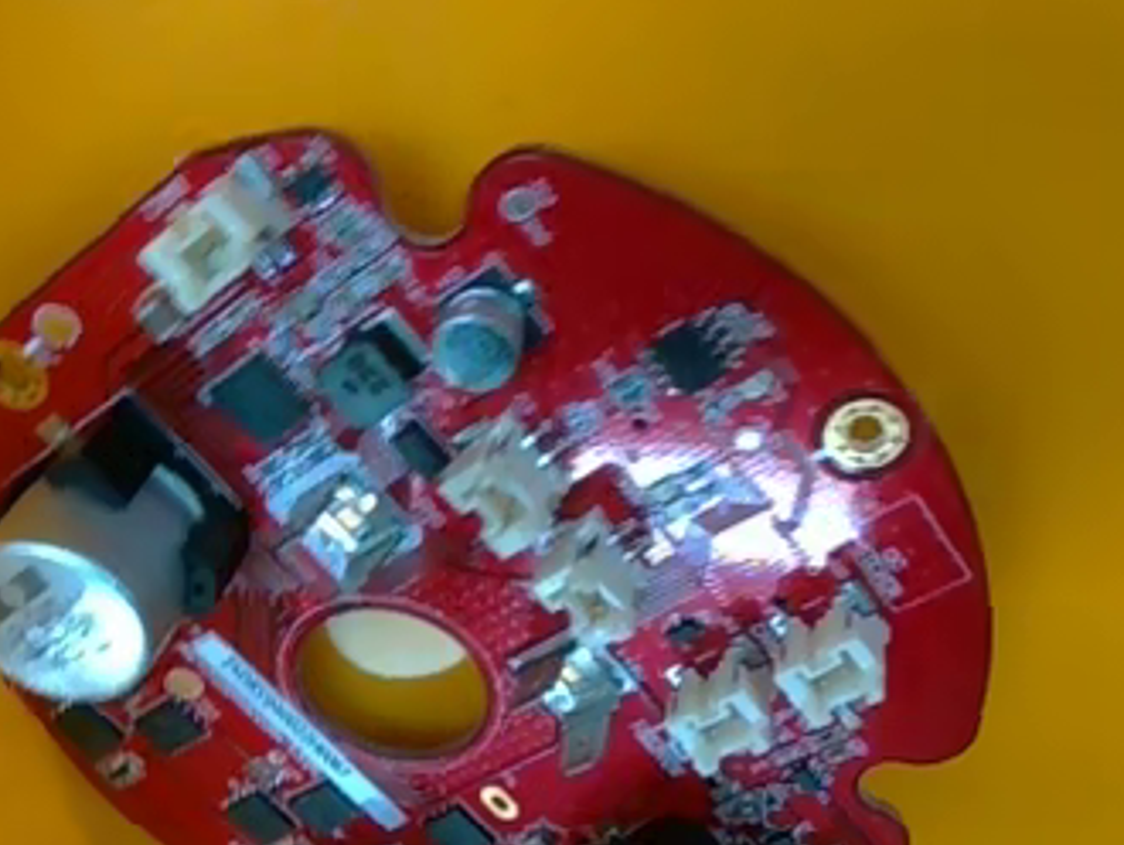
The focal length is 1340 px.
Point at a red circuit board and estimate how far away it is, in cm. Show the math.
Position in the image: (727, 512)
Endpoints: (28, 297), (859, 779)
Size in pixels = sqrt((859 - 28)**2 + (779 - 297)**2) = 961 px
True size ~ 8.2 cm
Distance from the camera = focal length * true size / size in pixels = 1340 * 8.2 / 961 = 11.4 cm
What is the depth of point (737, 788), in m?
0.13
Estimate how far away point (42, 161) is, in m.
0.11
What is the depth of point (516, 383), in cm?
10.4
